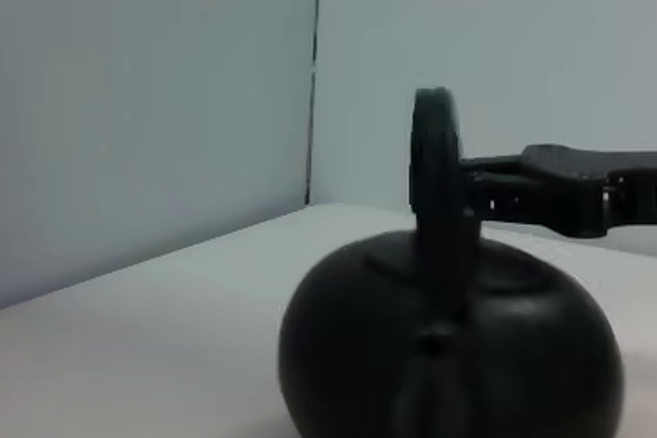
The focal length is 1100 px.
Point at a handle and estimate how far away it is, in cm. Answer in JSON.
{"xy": [446, 223], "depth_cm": 40.9}
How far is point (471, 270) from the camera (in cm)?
40.9
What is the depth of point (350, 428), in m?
0.410
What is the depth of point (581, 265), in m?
0.791
